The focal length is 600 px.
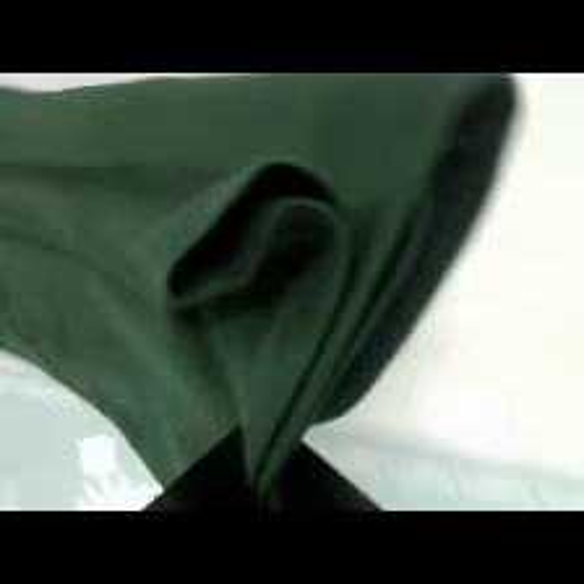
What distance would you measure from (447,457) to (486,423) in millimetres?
28

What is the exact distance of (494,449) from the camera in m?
0.273

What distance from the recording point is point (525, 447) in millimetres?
265

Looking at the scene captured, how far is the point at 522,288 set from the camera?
9.48 inches

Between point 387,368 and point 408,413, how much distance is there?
2.4 centimetres

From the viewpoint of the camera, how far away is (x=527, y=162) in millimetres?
228

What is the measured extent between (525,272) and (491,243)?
1.7cm

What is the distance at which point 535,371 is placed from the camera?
9.87 inches

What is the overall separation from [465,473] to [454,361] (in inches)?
2.28

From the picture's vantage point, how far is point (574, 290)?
23.1 centimetres

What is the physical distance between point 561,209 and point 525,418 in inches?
3.59

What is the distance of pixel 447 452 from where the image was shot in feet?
0.936

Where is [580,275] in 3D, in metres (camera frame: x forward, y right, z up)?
(0.228, 0.124, 0.019)

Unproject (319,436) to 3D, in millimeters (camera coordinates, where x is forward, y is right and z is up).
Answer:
(321, 35, -60)

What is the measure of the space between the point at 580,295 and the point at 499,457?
3.32 inches

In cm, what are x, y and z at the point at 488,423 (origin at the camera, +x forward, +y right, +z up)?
(27.0, 10.6, -4.5)

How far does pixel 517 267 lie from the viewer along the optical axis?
0.239m

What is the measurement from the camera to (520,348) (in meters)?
0.250
